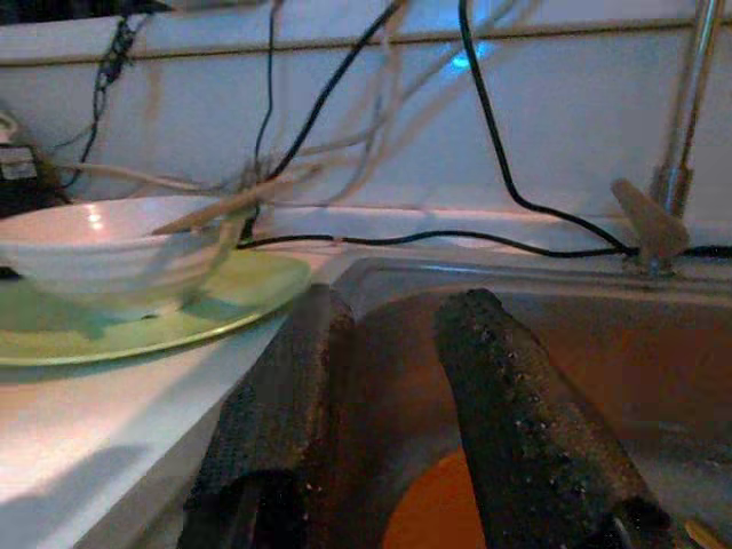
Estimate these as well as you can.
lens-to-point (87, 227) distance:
35.0 cm
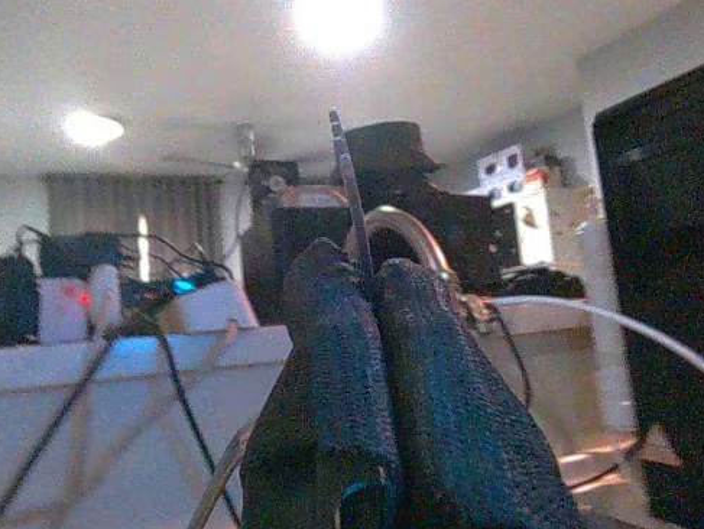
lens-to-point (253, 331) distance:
58.2 cm
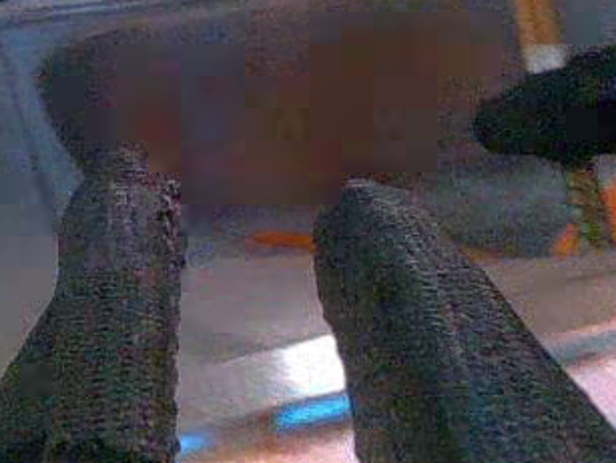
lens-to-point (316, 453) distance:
13.5 cm
